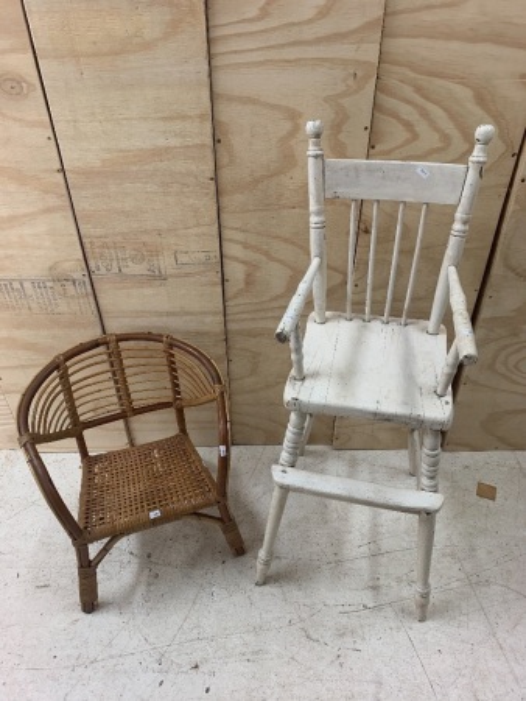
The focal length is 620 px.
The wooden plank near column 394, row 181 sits 1.2 m from the camera.
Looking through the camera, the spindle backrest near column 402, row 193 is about 1.2 m away.
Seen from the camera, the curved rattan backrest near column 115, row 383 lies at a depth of 1.5 m.
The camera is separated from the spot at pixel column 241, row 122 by 1.2 m.
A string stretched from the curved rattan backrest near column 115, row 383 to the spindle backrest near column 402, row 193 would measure 0.8 m.
